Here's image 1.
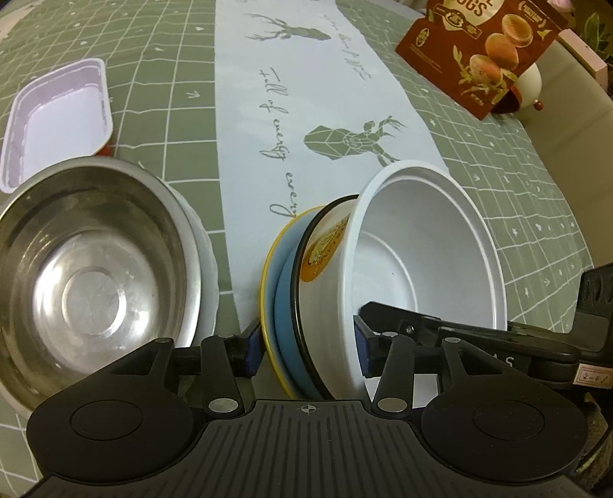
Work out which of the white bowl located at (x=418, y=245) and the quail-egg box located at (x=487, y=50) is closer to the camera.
white bowl

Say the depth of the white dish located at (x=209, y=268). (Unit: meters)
0.163

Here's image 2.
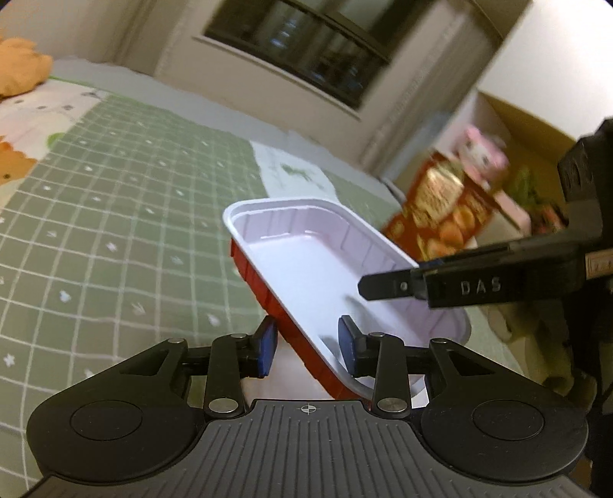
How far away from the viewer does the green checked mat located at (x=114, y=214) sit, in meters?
0.377

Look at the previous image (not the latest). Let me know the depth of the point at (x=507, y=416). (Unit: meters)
0.046

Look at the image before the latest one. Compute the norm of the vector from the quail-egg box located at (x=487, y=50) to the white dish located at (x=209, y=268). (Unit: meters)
0.643

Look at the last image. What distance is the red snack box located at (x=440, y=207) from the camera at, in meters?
0.808

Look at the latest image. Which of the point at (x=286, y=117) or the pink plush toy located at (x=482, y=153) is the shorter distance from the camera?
pink plush toy located at (x=482, y=153)

